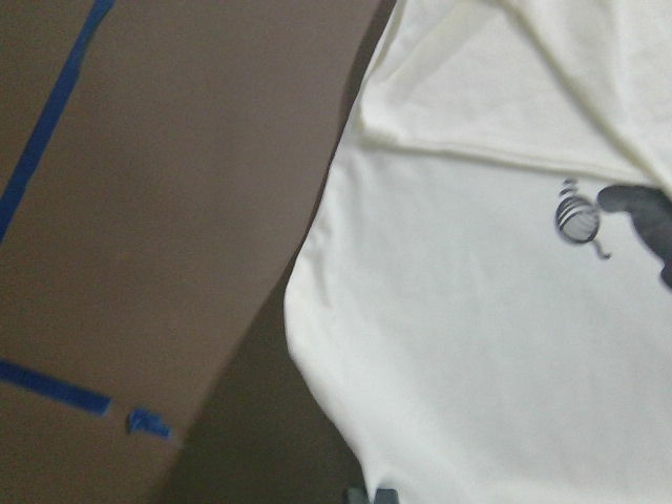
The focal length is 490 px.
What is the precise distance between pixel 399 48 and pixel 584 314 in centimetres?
20.0

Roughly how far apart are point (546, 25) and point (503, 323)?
19.5cm

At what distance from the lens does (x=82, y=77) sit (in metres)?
0.275

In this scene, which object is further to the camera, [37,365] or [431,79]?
[431,79]

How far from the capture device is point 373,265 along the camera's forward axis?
0.289 m

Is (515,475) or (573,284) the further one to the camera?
(573,284)

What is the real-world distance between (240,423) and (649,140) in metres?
0.310

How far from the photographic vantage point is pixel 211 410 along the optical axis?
0.274 meters

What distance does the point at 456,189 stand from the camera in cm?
29.9

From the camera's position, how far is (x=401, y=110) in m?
0.298

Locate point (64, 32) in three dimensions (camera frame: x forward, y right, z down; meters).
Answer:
(0.276, -0.154, -0.127)

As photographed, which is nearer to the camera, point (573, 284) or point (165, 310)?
point (165, 310)

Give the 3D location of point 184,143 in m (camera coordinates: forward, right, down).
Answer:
(0.280, -0.087, -0.064)

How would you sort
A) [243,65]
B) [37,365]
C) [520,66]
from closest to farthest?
[37,365]
[243,65]
[520,66]

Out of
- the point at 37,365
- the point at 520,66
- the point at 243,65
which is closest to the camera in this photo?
the point at 37,365

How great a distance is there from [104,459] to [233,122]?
200mm

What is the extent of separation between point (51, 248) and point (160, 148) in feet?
0.263

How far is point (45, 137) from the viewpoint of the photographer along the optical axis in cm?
27.0

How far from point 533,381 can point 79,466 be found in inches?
10.28

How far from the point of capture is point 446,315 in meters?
0.291

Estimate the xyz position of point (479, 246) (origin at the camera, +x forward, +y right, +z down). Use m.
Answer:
(0.297, 0.087, -0.005)

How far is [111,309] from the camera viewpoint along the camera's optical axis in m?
0.270

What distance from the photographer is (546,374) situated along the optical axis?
29.4 cm
